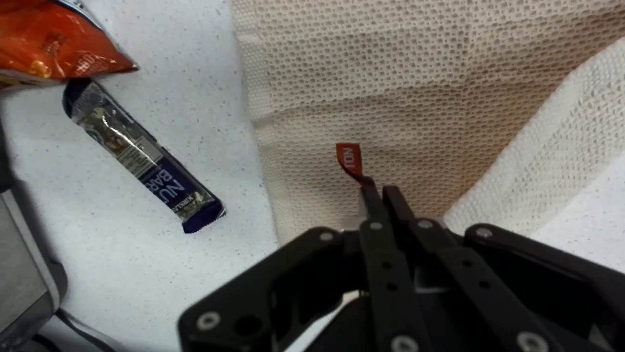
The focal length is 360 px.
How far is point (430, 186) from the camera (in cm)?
28.9
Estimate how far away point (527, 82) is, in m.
0.24
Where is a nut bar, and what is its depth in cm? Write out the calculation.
Location: (147, 156)
Opposite edges: (126, 168), (155, 139)
Span in the image = sqrt((155 - 126)**2 + (168 - 139)**2) = 41 px
Real span ~ 3.5 cm
Distance = focal length * real span / span in the image = 360 * 3.5 / 41 = 30.7 cm
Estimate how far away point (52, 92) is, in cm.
30.1
